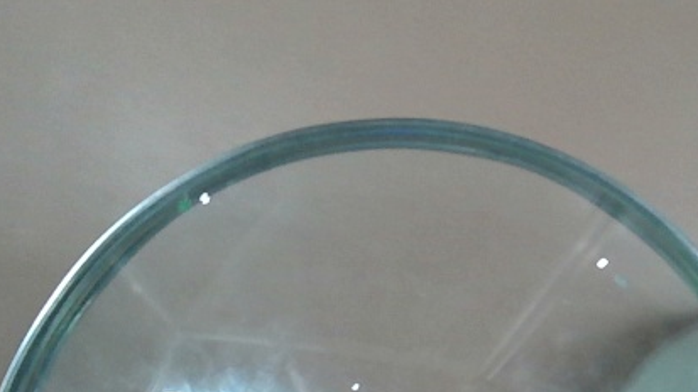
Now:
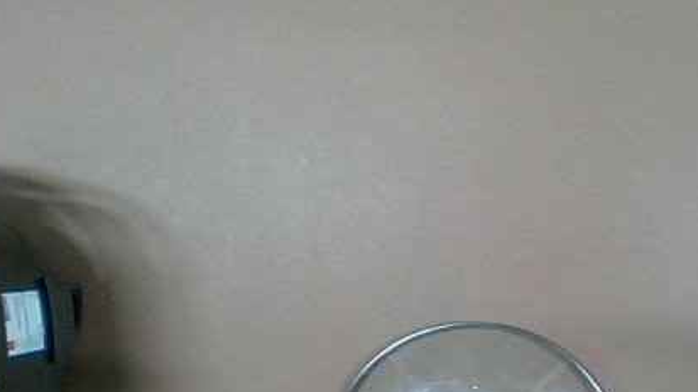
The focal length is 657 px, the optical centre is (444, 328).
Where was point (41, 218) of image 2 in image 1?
out of view
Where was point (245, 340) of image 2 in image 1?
out of view
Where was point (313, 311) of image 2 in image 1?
out of view
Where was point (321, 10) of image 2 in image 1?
out of view
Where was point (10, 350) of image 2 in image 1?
out of view
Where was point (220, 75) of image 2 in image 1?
out of view
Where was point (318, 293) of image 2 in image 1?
out of view
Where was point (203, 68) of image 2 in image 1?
out of view
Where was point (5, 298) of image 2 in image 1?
out of view
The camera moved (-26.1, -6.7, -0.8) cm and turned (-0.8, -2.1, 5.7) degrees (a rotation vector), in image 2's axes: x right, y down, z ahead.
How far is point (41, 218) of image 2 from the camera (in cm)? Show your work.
Match in image 1: out of view, so can't triangulate
Depth by eye ≈ 54.3 cm
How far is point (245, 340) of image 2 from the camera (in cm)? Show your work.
Match in image 1: out of view, so can't triangulate
Depth by eye ≈ 54.5 cm
